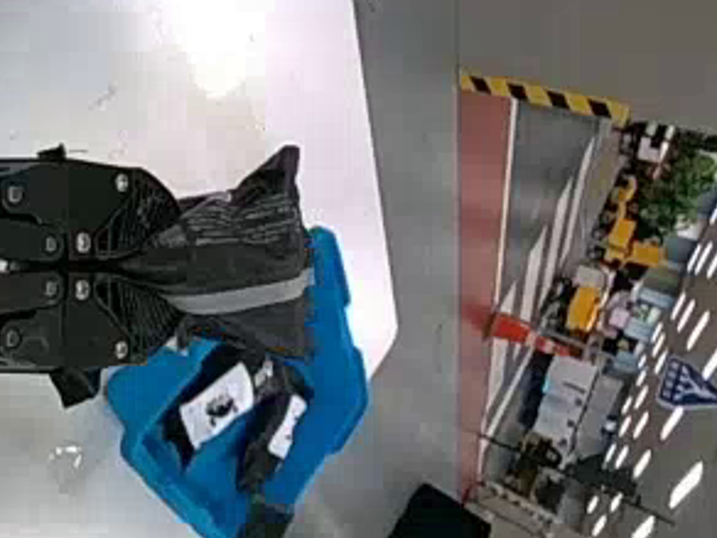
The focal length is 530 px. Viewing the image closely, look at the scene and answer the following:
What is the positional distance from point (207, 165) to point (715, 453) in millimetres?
6450

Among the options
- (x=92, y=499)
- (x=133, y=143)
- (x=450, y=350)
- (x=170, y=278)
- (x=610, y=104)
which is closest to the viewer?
(x=170, y=278)

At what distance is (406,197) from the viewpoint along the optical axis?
2.634m

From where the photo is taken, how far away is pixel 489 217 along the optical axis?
3989 millimetres

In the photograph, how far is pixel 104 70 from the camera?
31.8 centimetres

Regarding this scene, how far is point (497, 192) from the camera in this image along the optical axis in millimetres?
3920

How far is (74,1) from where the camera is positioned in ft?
0.954

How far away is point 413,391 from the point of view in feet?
12.420

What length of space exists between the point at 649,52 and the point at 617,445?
735.1 cm

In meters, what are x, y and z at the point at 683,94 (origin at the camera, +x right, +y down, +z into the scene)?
(1.295, -0.696, 2.104)

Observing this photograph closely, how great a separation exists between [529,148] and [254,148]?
4.146m

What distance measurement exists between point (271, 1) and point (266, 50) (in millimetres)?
36

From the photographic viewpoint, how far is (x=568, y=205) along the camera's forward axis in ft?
21.628

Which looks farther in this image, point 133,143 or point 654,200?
point 654,200

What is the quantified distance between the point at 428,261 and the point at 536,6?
149.8cm

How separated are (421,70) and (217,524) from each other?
7.101ft

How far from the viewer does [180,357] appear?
376 mm

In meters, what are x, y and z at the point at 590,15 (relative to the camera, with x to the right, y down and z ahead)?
(0.920, -1.006, 2.094)

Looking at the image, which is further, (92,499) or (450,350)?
(450,350)

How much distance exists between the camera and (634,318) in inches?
354.97

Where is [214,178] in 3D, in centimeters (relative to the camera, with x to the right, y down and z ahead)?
(-11.5, -7.3, 42.4)

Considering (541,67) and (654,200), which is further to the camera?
(654,200)

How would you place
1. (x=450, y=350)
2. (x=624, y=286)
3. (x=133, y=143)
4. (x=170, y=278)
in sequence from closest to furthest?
(x=170, y=278) → (x=133, y=143) → (x=450, y=350) → (x=624, y=286)
